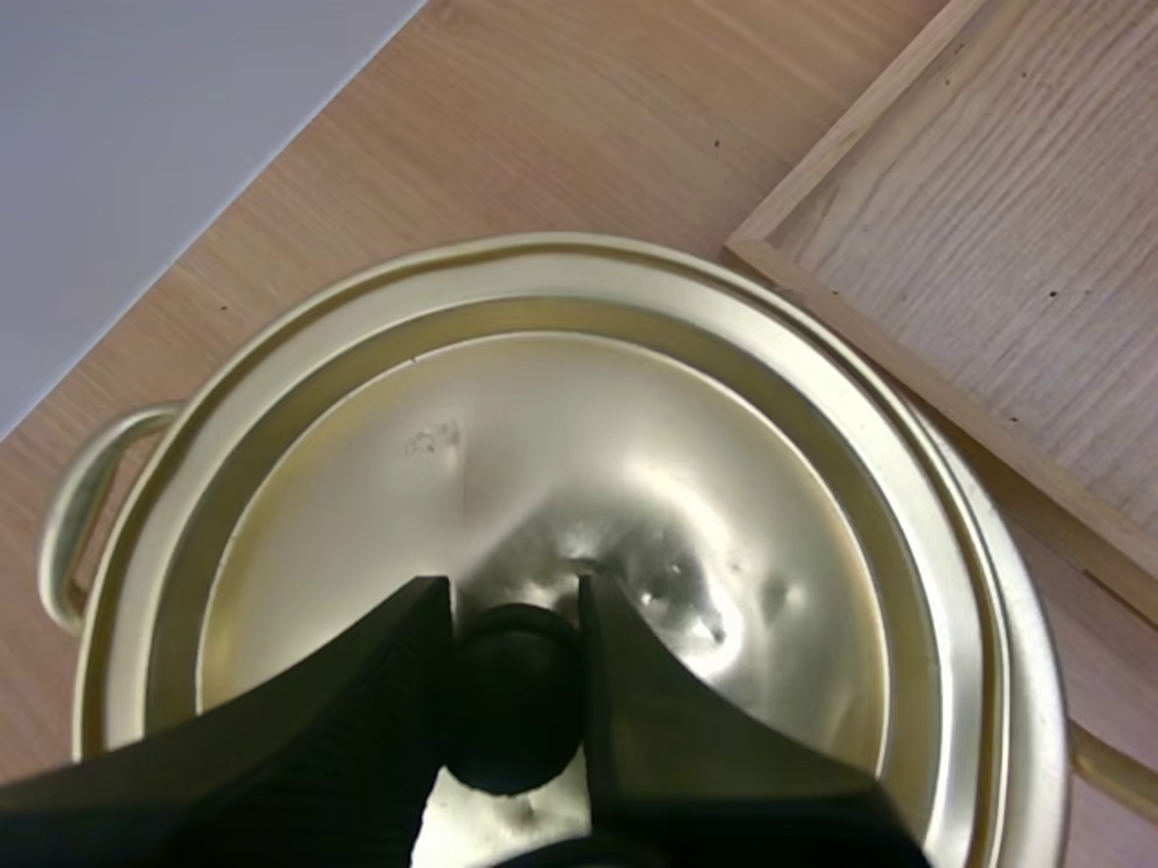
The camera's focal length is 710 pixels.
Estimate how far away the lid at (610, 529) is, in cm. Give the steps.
Physical size ≈ 15.7 cm
Edges: (147, 470), (974, 577)
Apparent size = √((974 - 147)² + (577 - 470)²) = 834 px
Depth = focal length × physical size / apparent size = 710 × 15.7 / 834 = 13.4 cm
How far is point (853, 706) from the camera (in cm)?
13.0
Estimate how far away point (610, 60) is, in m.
0.235
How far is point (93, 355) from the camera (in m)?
0.236
